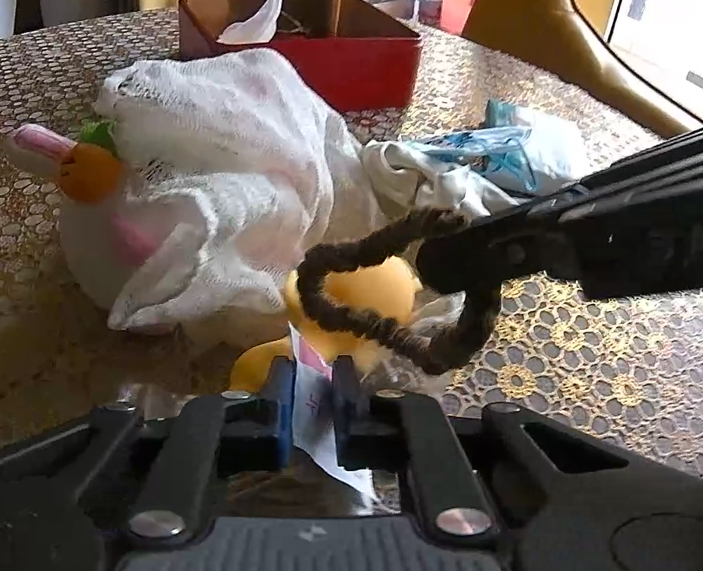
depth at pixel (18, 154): 18 centimeters
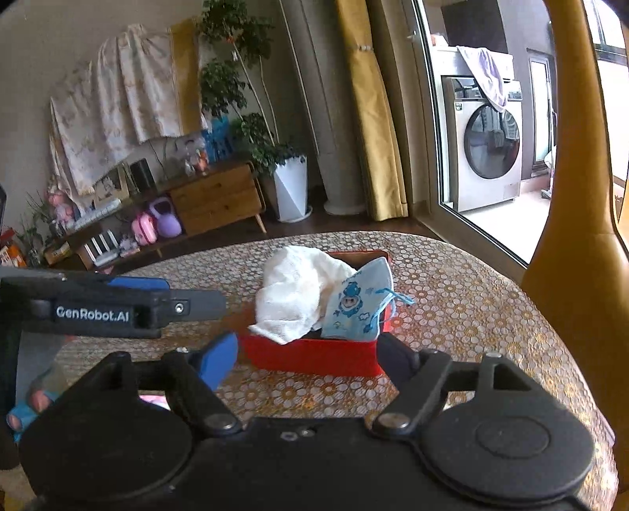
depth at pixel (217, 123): 165 centimeters
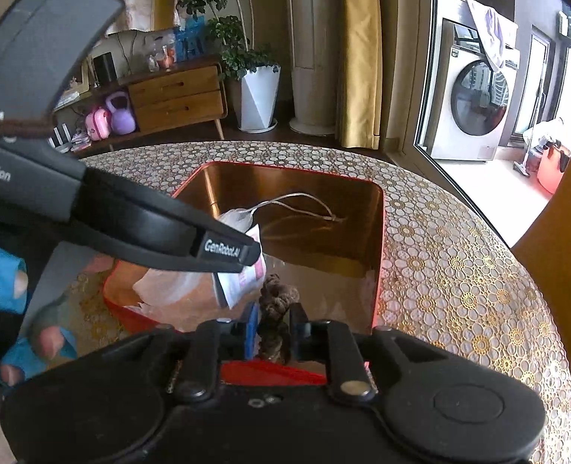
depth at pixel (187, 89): 127 centimeters
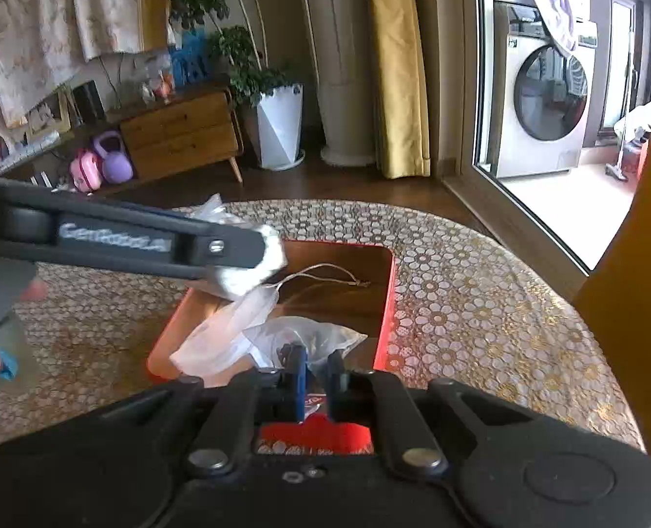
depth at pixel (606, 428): 22 centimeters
